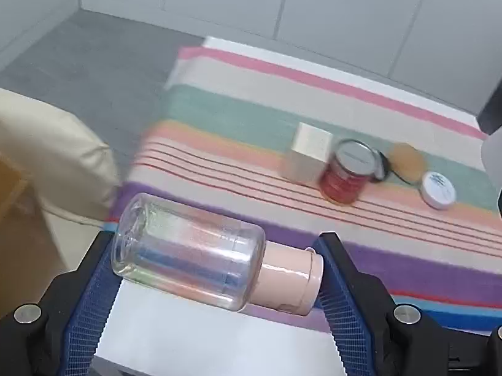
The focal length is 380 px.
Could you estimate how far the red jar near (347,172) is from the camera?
About 40.0 cm from the camera.
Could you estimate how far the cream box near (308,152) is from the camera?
About 42.0 cm from the camera.
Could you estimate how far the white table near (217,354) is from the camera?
About 30.5 cm from the camera.
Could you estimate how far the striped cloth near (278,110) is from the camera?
About 54.2 cm from the camera.
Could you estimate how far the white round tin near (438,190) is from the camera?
About 44.9 cm from the camera.
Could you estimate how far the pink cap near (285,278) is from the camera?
About 9.8 cm from the camera.
